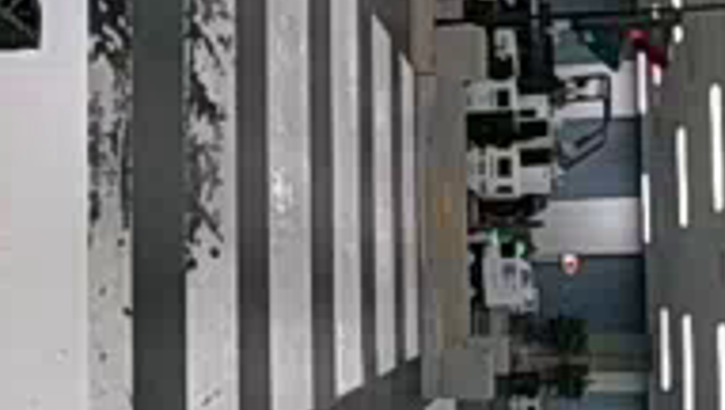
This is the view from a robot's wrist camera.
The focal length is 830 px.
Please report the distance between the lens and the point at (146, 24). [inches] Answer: About 90.0in from the camera.
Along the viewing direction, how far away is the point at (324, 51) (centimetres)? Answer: Depth: 402.4cm.
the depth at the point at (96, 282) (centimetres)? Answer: 197.1cm from the camera.
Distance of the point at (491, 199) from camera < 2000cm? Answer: Yes
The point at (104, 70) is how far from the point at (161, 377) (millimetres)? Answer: Around 852mm, point to point.
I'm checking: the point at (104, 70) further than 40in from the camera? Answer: Yes
